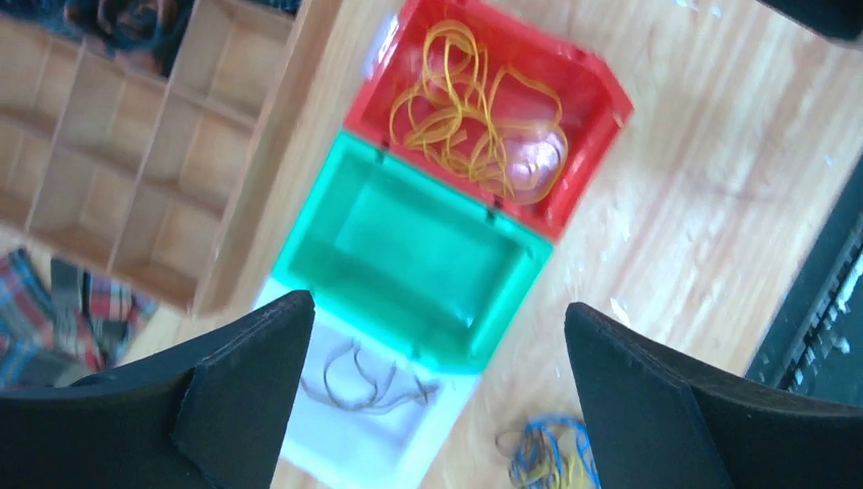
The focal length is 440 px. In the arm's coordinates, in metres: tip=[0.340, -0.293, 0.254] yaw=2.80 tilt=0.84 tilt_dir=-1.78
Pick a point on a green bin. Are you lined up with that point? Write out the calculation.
Green bin: pixel (407, 234)
Spot straight below the gripper: (478, 259)
Offset right in the image ≈ -0.063 m
Offset up in the image ≈ 0.019 m
Image right, in the arm's axes = (cos(yaw), sin(yaw)) = (cos(2.80), sin(2.80)) = (-0.942, 0.335)
Image up, in the arm's axes = (-sin(yaw), cos(yaw)) = (-0.335, -0.942)
Move = offset right × image right + offset up × image up = -0.063 × (-0.942, 0.335) + 0.019 × (-0.335, -0.942) = (0.053, -0.039) m
New position = tip + move = (0.340, -0.293) + (0.053, -0.039) = (0.393, -0.332) m
Length of the move = √(0.053² + (-0.039)²) = 0.066 m
Lined up (within 0.02 m)? 0.066 ≥ 0.02, so no
